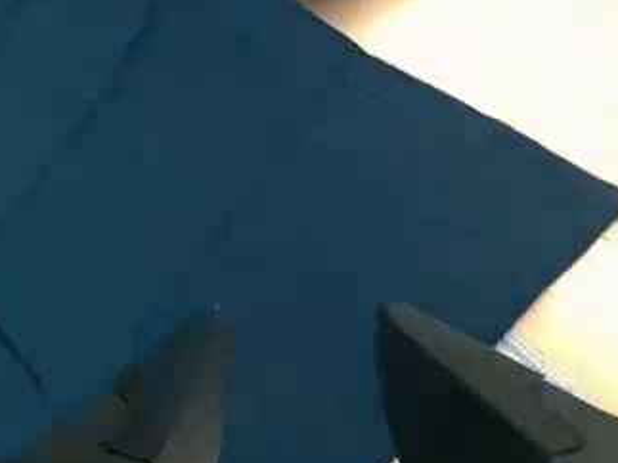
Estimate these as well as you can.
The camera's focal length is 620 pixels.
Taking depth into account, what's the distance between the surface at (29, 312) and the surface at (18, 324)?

0.9 centimetres

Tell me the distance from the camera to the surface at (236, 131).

29.3 centimetres

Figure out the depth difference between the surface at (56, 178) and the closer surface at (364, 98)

4.6 centimetres

